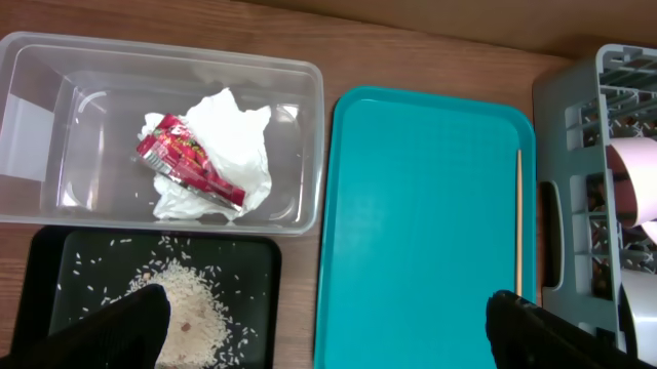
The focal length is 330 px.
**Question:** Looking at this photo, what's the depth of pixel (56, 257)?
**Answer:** Roughly 0.387 m.

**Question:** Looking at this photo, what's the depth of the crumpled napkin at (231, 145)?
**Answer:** Roughly 0.420 m.

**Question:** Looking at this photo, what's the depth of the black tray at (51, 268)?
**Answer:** Roughly 0.382 m.

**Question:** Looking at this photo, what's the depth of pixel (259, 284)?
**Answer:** Roughly 0.421 m.

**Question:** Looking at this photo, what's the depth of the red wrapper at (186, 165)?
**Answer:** Roughly 0.380 m.

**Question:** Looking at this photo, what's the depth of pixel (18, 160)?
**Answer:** Roughly 0.340 m.

